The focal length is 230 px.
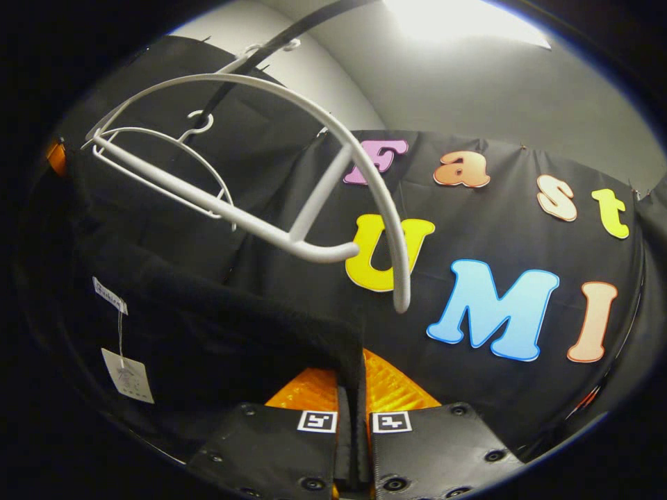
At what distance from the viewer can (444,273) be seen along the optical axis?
617mm

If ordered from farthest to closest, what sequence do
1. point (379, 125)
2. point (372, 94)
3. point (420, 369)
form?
point (379, 125), point (372, 94), point (420, 369)

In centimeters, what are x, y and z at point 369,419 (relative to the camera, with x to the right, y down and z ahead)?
(1.1, 7.1, 5.8)

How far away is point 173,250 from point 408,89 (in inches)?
108.18

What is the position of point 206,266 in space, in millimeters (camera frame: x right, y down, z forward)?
(-599, 82, 918)

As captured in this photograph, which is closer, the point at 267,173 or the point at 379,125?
the point at 267,173

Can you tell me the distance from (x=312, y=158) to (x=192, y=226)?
75.5 cm

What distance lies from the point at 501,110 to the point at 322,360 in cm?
263.5

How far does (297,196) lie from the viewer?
1.06m

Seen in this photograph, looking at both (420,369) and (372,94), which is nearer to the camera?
(420,369)

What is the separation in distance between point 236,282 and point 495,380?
3.482 ft

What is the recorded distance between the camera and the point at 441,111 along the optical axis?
183.4cm

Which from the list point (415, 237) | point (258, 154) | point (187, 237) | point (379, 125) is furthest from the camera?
point (379, 125)

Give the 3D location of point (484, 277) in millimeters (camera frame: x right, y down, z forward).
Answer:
(440, 90, 538)

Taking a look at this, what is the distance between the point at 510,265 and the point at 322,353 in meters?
0.67

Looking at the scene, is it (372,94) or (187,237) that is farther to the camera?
(372,94)

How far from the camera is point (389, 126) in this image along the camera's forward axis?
8.382 ft

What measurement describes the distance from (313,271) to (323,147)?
860mm

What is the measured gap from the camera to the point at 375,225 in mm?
825

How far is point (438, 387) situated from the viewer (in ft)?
1.43

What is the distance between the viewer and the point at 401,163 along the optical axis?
0.91 meters

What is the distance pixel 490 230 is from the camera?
59.8 centimetres

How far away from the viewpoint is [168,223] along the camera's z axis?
2.568 feet
